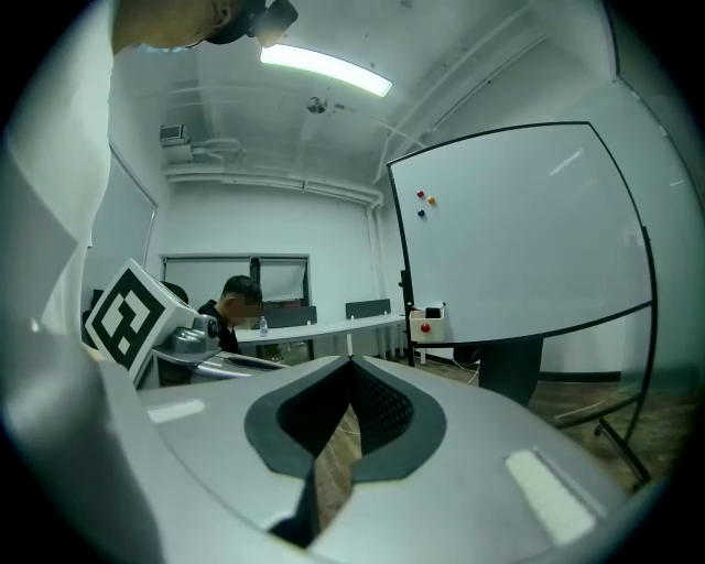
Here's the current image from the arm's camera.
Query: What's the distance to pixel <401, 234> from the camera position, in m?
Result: 0.706
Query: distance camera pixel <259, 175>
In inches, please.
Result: 76.4
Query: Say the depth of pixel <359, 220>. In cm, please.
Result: 289.2
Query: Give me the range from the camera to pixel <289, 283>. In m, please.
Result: 2.480
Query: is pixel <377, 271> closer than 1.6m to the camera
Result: no
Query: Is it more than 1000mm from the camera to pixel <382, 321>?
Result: yes
